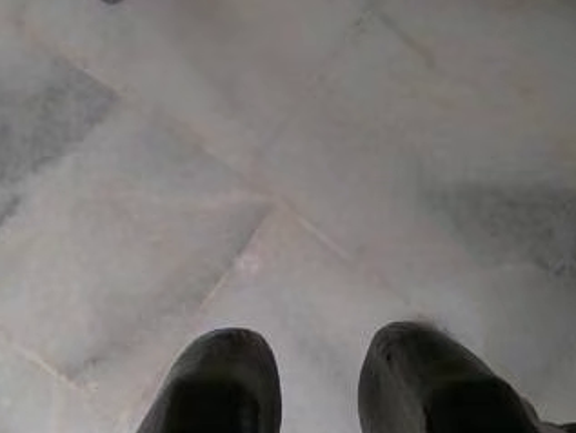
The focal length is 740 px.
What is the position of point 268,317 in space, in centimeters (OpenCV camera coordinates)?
(-1.9, 9.6, 68.9)

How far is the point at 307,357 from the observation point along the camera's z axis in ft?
2.23

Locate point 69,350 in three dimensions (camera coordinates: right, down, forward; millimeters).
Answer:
(-213, 130, 701)

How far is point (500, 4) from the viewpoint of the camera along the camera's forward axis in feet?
2.36

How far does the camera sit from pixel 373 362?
117 millimetres

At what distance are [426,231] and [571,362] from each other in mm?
175

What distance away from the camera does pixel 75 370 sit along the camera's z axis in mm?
697

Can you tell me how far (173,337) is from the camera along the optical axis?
2.276ft

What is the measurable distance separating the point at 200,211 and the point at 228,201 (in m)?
0.03

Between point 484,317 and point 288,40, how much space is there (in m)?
0.32

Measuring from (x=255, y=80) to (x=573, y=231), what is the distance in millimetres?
327

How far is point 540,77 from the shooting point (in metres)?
0.70

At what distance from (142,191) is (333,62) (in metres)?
0.22

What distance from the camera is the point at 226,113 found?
0.73m

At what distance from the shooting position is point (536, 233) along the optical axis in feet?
2.23

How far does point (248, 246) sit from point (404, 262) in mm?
147

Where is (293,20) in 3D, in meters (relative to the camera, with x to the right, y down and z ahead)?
(0.004, -0.186, 0.734)

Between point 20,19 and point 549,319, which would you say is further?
point 20,19

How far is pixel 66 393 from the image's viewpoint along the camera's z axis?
694 mm
